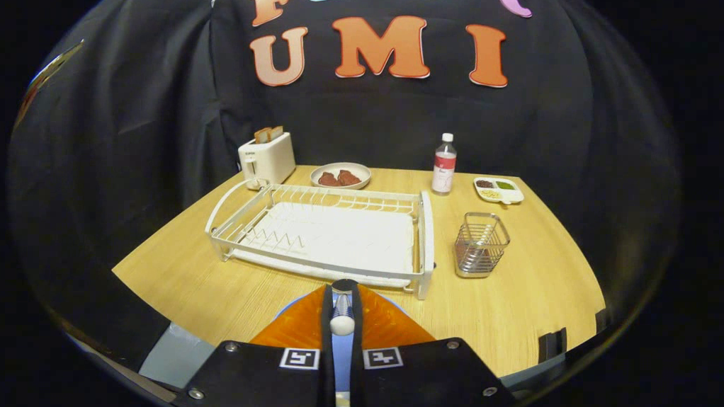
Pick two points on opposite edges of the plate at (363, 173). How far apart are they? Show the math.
True size ≈ 19.2 cm
Edges: (311, 175), (370, 175)
Apparent size = 370 - 311 = 59 px
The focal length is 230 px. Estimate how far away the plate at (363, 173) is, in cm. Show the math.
Distance from the camera = focal length × true size / apparent size = 230 × 19.2 / 59 = 74.8 cm
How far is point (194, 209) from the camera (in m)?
0.612
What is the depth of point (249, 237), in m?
0.473
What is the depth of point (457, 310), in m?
0.271
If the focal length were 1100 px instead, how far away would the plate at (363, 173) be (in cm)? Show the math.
Distance from the camera = focal length × true size / apparent size = 1100 × 19.2 / 59 = 358.0 cm
